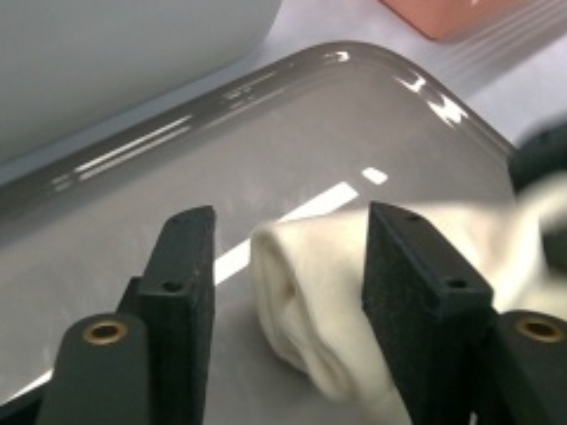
[request] How much farther into the scene does the sock at (317, 291) lie than the surface at (157, 324) (millimetres)? Just the number.
[reply] 26
[request] The surface at (185, 308) is how far from the camera (millimetres)? Just the number.
[reply] 70
[request] Find the distance between the surface at (57, 140) and the camera. Use millimetres. Just the number.
[reply] 151
[request] Compare the depth of the surface at (362, 93) and the surface at (395, 407); which is closer to the camera?
[reply] surface at (395, 407)
[request] Find out if the surface at (187, 62) is farther than 300 mm from the camera
True or false?
[reply] false
[request] Checking: how far is the surface at (395, 407) from the sock at (317, 291) (millimetres)? Just the number.
[reply] 26
[request] Tell me how far into the scene the surface at (445, 350) sits, measured from the camera. Use millimetres. Just the number.
[reply] 72
